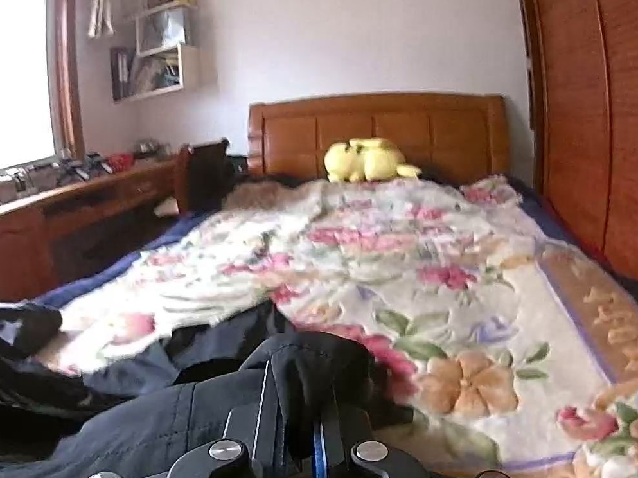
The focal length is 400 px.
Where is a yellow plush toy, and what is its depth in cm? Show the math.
Position in the image: (376, 158)
Edge pixels: (324, 161), (404, 158)
Size in the image = √((404 − 324)² + (161 − 158)²) = 80 px
True size ≈ 40.1 cm
Depth = focal length × true size / size in the image = 400 × 40.1 / 80 = 200.5 cm
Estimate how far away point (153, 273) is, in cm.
106.4
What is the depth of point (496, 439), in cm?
39.5
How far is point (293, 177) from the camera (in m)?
2.154
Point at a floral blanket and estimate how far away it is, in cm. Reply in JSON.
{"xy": [522, 358], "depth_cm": 54.9}
